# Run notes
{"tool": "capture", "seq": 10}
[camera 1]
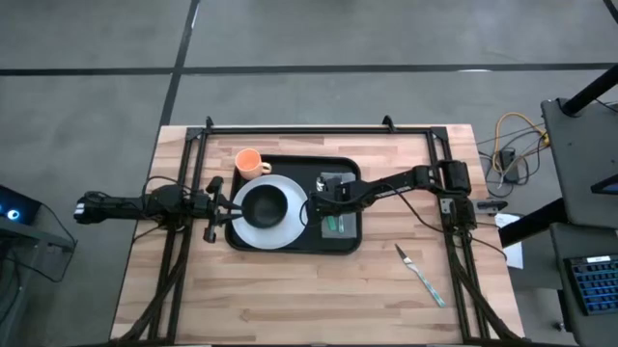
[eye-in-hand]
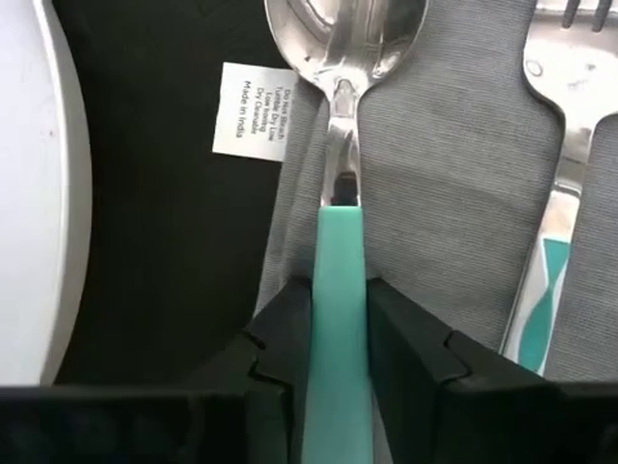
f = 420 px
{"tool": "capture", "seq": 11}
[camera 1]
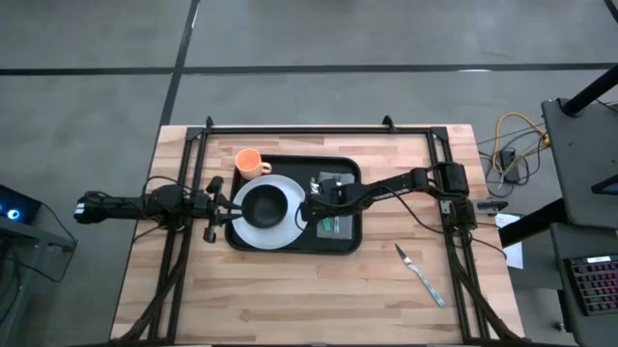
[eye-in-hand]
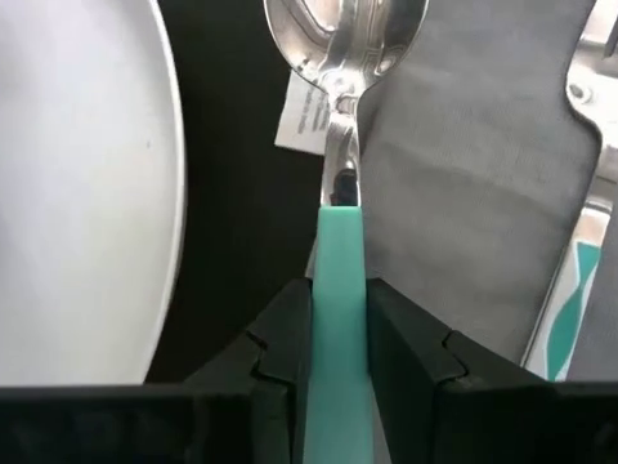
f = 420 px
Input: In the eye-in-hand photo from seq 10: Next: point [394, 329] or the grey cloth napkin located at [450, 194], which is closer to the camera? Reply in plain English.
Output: Closer: point [394, 329]
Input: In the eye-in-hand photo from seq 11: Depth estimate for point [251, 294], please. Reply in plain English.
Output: Roughly 132 mm.
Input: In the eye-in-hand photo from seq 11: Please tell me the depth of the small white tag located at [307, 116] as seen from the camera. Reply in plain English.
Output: Close to 130 mm.
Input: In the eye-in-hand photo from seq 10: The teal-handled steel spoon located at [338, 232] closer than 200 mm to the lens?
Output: yes
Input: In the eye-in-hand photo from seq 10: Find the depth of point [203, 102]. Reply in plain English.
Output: 109 mm, roughly.
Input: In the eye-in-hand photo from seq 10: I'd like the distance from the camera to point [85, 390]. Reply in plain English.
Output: Depth: 37 mm.
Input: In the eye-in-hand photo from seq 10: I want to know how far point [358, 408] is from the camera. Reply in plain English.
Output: It's 95 mm away.
